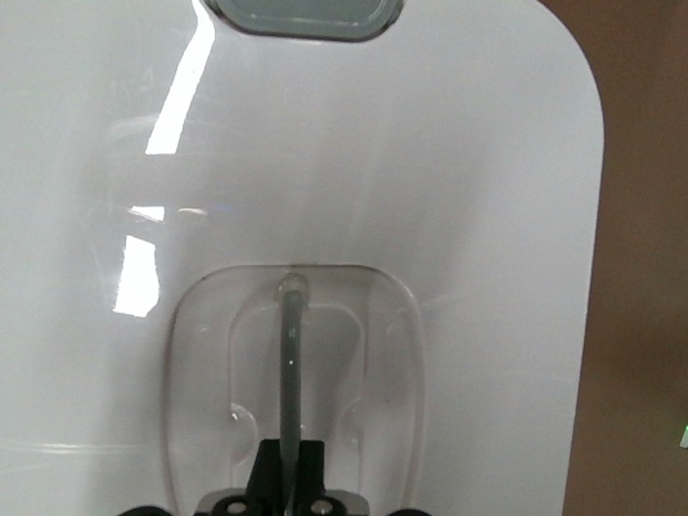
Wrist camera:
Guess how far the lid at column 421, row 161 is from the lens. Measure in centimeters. Somewhere near 19.6 centimeters.
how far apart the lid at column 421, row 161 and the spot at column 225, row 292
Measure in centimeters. Roughly 9.1 centimeters.
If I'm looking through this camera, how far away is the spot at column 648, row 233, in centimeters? Maybe 51.1 centimeters.
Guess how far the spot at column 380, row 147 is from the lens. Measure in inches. About 7.6 inches from the camera.
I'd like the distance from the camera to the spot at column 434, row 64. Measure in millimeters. Around 187 millimeters.
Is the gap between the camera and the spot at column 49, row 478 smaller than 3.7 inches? No
